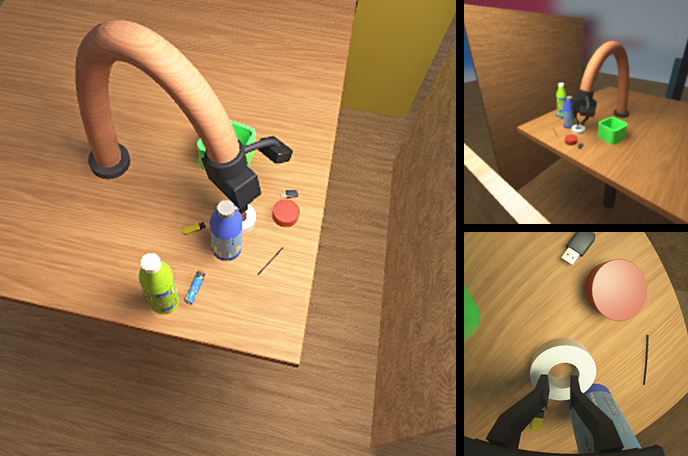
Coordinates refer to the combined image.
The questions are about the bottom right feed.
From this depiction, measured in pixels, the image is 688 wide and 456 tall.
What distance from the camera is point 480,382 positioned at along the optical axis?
0.148 m

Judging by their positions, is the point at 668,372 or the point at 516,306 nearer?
the point at 516,306

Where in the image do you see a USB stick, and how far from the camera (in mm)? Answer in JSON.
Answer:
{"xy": [537, 422], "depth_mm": 180}

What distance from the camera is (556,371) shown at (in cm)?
16.1

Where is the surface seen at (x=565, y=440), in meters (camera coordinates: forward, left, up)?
(0.225, 0.019, -0.176)

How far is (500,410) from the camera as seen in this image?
0.560ft

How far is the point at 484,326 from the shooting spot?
12.5cm

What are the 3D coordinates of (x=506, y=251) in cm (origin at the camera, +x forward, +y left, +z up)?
(10.3, 6.2, 8.3)

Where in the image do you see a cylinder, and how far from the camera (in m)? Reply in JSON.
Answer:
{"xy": [616, 290], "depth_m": 0.114}

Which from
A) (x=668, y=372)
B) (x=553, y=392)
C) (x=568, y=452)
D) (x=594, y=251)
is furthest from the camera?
(x=568, y=452)

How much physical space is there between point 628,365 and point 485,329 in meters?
0.170

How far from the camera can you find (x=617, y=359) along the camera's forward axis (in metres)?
0.171

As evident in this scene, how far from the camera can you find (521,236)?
10.0cm

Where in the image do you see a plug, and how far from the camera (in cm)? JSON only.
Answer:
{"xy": [577, 246], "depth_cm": 10.6}

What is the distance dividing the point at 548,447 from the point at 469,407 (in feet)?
0.526

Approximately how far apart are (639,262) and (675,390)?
24.4 centimetres

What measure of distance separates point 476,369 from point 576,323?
126 millimetres

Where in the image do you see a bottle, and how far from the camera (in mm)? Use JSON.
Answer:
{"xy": [612, 410], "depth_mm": 138}

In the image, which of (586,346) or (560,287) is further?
(586,346)

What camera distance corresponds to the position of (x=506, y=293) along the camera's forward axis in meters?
0.118

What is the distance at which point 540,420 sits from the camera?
178mm
